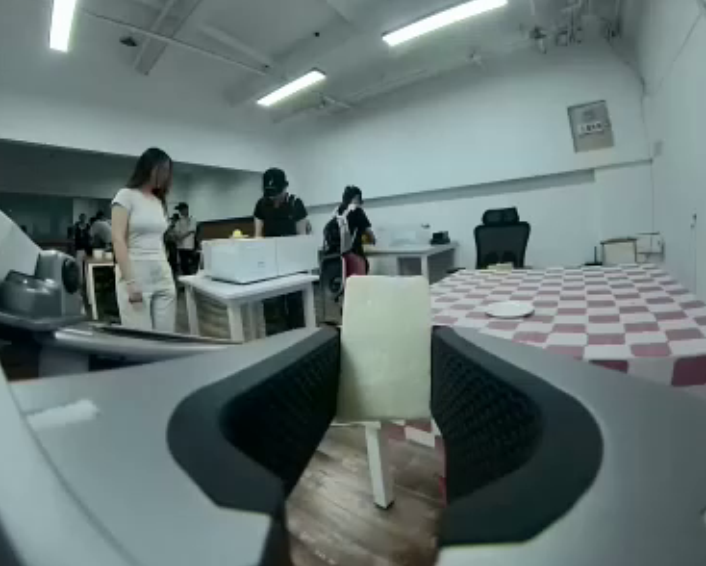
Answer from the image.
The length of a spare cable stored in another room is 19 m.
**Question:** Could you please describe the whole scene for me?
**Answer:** A gripper with dark textured pads holds a pale, slab-like object in a white-walled room with long ceiling lights. To the right is a table with a checkered cloth and a plate on it, with a dark office chair behind. Several people are standing around white tables further back on the left.

**Question:** Depth comparison between point 489,160 and point 391,187: which is farther?
**Answer:** point 391,187

**Question:** Distance of point 578,45 from the lens (centimetres)? No need to be exact.
**Answer:** about 197 cm

**Question:** Camera-to-point 395,220 range (centimetres)? No need to be exact.
**Answer:** about 424 cm

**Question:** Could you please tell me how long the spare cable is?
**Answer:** 19 m

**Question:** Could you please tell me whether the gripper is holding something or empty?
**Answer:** The gripper is holding a pale, slab-like object between its pads.

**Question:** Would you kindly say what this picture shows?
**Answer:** It shows a gripper's view of a room with people, tables and an office chair, with a pale object held between the jaws.

**Question:** From the camera, how far is the pale food slab at 387,353 (centimetres)? No need to be exact.
**Answer:** about 12 cm

